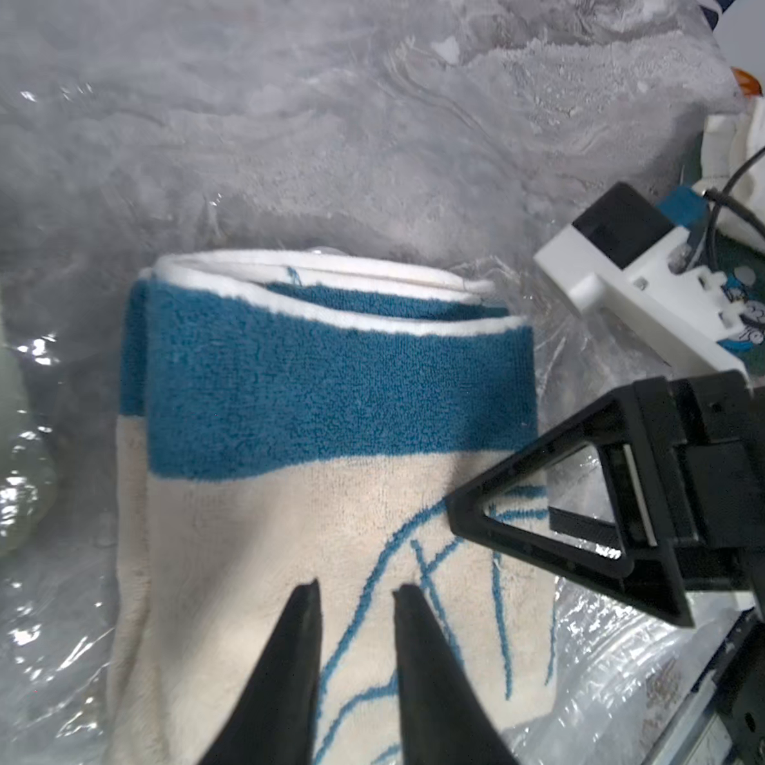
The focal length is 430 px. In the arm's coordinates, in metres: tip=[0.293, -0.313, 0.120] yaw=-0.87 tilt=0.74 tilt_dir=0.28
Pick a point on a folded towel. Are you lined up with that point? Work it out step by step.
Folded towel: at (285, 483)
Going straight down, the gripper lands at: (295, 555)
Offset right in the picture ≈ -0.005 m
Offset up in the picture ≈ 0.025 m
Picture right, in the arm's axes = (cos(yaw), sin(yaw)) = (cos(-0.87), sin(-0.87)) = (0.645, -0.764)
Picture up, in the arm's axes = (-sin(yaw), cos(yaw)) = (0.764, 0.645)
Move = offset right × picture right + offset up × picture up = -0.005 × (0.645, -0.764) + 0.025 × (0.764, 0.645) = (0.016, 0.020) m
Target = tip + move = (0.293, -0.313) + (0.016, 0.020) = (0.309, -0.293) m
Distance to move = √(0.016² + 0.020²) = 0.026 m
Lined up (within 0.02 m)? 0.026 ≥ 0.02, so no
